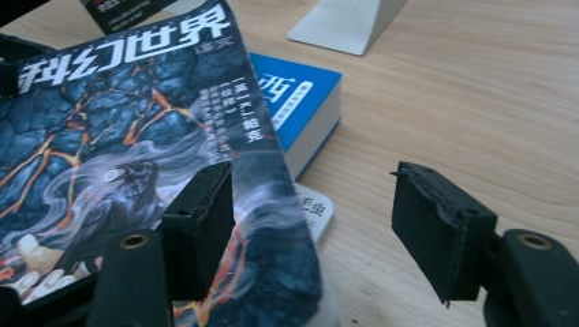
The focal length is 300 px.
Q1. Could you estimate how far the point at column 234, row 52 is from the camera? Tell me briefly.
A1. Close to 20.2 cm.

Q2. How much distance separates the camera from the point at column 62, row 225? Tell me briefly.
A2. Close to 11.7 cm.

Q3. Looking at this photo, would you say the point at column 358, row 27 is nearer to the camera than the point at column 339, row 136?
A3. no

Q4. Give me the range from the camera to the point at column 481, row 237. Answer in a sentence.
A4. The depth is 6.6 cm.

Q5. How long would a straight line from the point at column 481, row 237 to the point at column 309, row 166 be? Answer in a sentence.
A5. They're about 13.9 cm apart.

